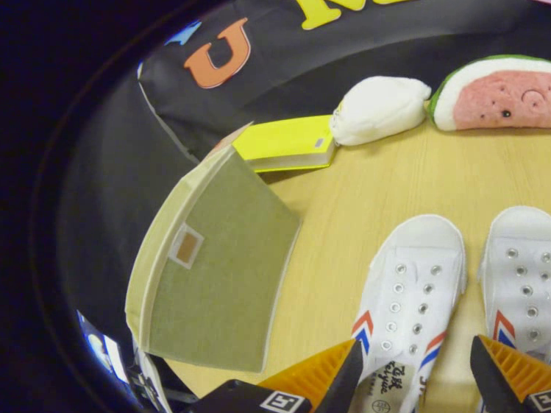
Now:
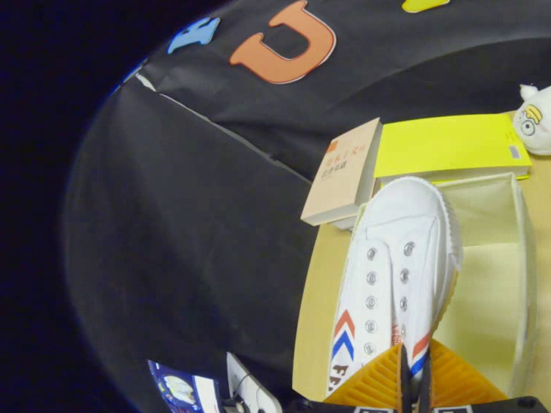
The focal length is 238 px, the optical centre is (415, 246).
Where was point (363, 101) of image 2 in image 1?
[256, 107]
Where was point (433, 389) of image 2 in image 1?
on the gripper
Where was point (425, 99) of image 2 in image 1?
[299, 106]
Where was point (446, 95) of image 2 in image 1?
[316, 103]
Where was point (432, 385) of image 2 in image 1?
on the gripper
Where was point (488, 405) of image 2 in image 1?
on the gripper
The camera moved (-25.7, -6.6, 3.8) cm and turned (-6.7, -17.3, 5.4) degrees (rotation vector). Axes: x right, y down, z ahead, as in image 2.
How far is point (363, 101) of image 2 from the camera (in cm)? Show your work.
In image 1: (256, 107)
Lens distortion: too large to triangulate
Depth ≈ 52.6 cm
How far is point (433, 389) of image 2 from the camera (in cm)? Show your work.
In image 1: it moves with the camera, so can't triangulate
Depth ≈ 8.7 cm
